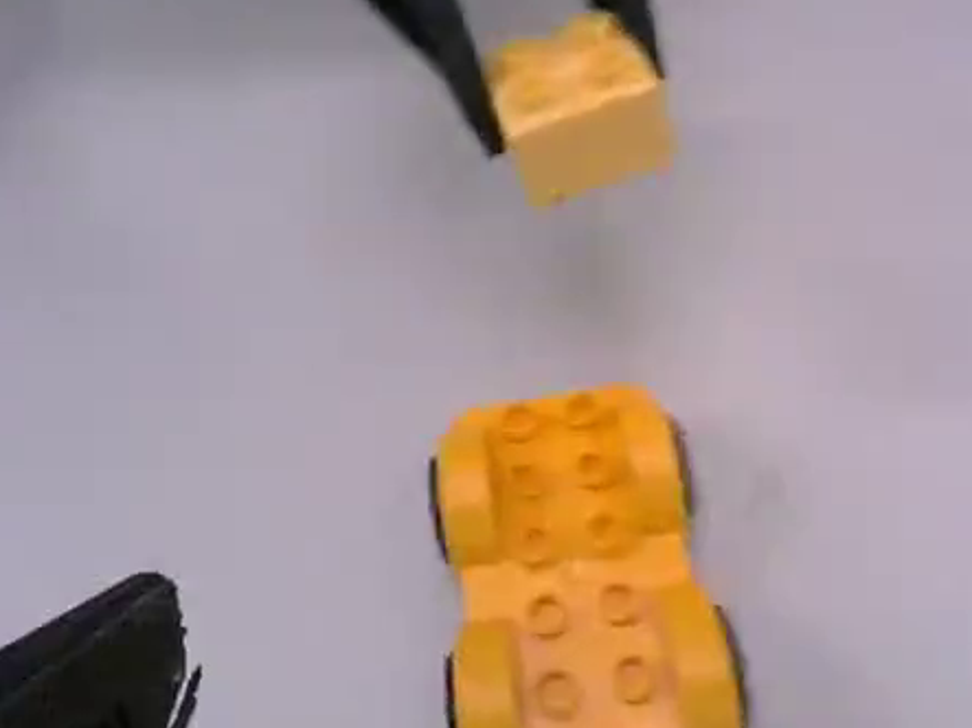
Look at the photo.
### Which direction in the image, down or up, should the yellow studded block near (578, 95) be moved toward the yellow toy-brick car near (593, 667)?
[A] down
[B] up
A

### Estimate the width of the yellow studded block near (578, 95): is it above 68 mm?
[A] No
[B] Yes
A

